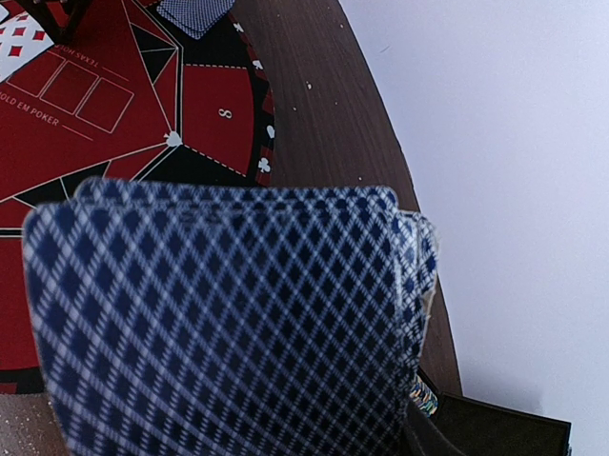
* **distance camera to the deck at (230, 324):** 4.9 cm
* **measured depth of the spot at pixel (134, 168):** 22.8 cm
* **distance the spot at pixel (568, 93) to the deck at (230, 324):** 49.0 cm
